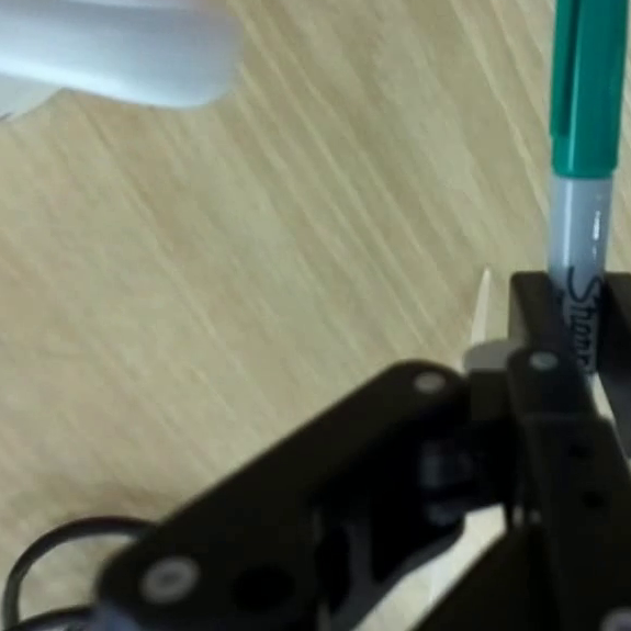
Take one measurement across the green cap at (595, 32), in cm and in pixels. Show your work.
True span ≈ 1.3 cm
Edge pixels: (555, 30), (626, 34)
Span in pixels = √((626 − 555)² + (34 − 30)²) = 71 px
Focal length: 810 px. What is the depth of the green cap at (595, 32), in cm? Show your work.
Distance from the camera = focal length × true span / span in pixels = 810 × 1.3 / 71 = 14.8 cm
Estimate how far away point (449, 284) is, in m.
0.26
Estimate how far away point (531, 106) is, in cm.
24.2
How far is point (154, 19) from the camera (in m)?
0.15
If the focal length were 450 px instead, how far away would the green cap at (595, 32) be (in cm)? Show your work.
Distance from the camera = focal length × true span / span in pixels = 450 × 1.3 / 71 = 8.2 cm
